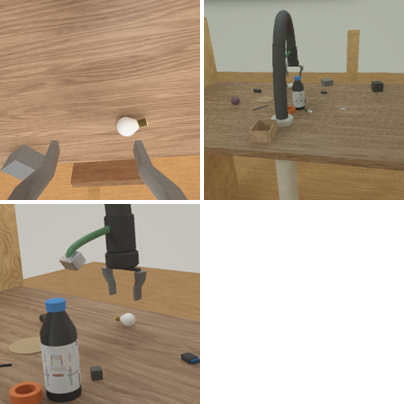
**Question:** What distance is there between the point at (120,35) and the bulb near (130,125) in m? Digits only.
**Answer:** 0.12

**Question:** What distance is there between the block near (22,162) and the point at (98,29) in m? Digits only.
**Answer:** 0.26

**Question:** What distance is there between the point at (44,56) and the point at (96,154) in m? Digits only.
**Answer:** 0.21

**Question:** What distance is there between the point at (113,54) and the point at (34,128) in m? Digits only.
**Answer:** 0.19

**Question:** Which has the lower depth value, the bulb near (130,125) or the block near (22,162)?
**Answer:** bulb

**Question:** In terms of depth, which comes first from the camera: the point at (34,128) or the point at (120,35)?
**Answer:** point at (120,35)

